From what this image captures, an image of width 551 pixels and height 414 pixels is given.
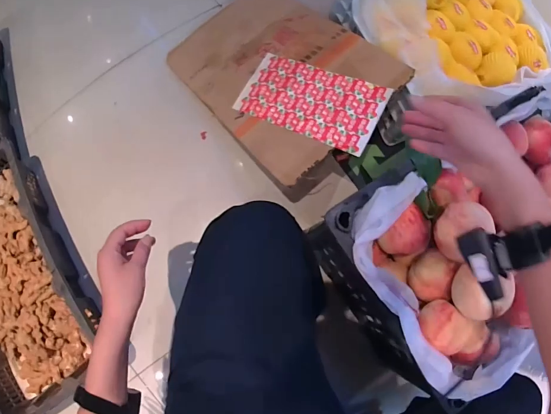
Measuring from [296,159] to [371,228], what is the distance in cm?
20.4

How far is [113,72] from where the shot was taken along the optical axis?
77.9 centimetres

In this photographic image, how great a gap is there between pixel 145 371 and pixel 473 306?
0.617 metres

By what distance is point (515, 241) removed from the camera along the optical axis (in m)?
0.264

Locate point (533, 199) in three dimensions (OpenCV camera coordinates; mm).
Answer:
(213, -10, 250)

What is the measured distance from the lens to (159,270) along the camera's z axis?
69.4 cm

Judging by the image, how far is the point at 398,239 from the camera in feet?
1.506

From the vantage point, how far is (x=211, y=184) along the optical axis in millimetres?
710

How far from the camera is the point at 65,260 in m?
0.678

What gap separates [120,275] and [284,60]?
0.499 m

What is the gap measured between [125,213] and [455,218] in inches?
23.96

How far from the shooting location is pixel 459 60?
645 millimetres

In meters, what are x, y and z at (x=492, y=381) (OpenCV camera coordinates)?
(0.294, 0.242, 0.398)

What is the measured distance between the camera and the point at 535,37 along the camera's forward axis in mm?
663

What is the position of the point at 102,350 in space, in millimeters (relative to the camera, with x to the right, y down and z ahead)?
(-193, 148, 343)

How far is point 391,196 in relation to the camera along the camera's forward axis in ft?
1.433
